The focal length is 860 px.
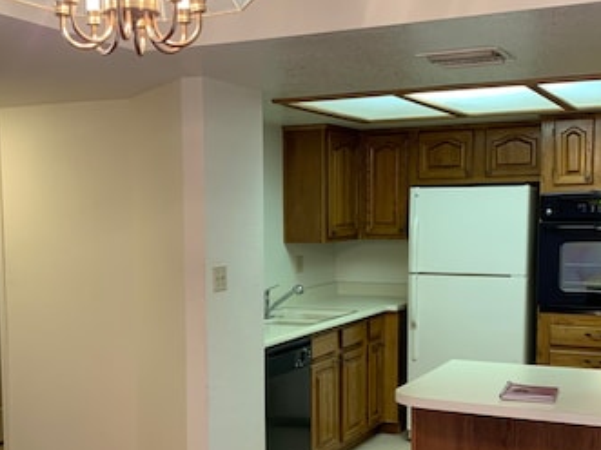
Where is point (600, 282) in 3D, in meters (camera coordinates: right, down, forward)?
(1.75, 0.34, 5.06)

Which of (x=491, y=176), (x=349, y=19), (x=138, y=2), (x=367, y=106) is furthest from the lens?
(x=491, y=176)

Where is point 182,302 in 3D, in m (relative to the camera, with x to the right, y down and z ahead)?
(-0.52, 0.34, 3.76)

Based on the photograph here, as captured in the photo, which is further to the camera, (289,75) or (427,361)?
(427,361)

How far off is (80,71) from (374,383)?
307 centimetres

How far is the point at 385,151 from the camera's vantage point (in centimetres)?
595

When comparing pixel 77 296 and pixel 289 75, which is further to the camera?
pixel 77 296

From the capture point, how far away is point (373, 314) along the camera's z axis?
5561 millimetres

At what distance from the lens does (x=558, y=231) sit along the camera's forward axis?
516 centimetres

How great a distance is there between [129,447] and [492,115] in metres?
2.80

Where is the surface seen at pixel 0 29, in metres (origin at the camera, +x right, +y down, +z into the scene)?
(-0.95, -0.62, 2.76)

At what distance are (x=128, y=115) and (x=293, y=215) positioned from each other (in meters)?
1.75

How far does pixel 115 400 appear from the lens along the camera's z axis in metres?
4.39

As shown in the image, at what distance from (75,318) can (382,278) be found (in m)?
2.57

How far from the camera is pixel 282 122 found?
5532 millimetres

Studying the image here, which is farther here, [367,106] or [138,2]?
[367,106]

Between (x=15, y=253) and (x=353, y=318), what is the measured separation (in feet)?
6.65

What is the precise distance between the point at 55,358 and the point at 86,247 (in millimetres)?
650

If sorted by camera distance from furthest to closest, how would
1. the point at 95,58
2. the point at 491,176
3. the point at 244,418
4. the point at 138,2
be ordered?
the point at 491,176
the point at 244,418
the point at 95,58
the point at 138,2

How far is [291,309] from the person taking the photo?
5.77 metres

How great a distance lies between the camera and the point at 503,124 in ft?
18.0

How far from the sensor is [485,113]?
5.01 meters

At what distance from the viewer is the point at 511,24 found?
2639mm
